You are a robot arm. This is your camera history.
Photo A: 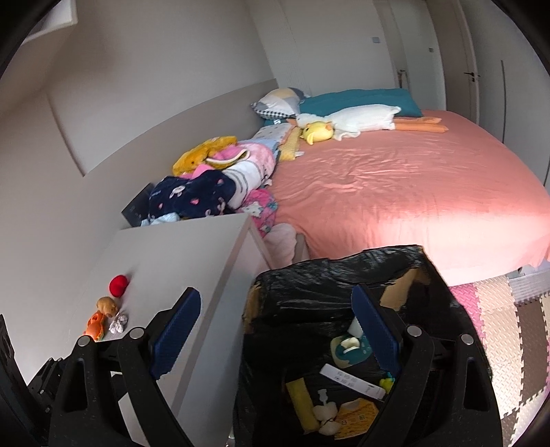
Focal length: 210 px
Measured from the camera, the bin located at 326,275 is 360 millimetres away.
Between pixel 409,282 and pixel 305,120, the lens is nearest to pixel 409,282.
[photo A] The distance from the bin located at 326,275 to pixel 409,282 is 177 millimetres.
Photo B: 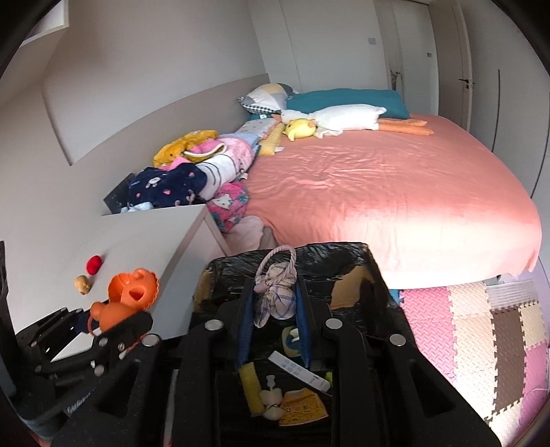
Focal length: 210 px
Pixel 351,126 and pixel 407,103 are 2903 millimetres apart.
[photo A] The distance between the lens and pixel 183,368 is 188 millimetres.
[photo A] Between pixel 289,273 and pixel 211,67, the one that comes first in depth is pixel 289,273.
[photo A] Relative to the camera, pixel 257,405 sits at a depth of 226 millimetres.
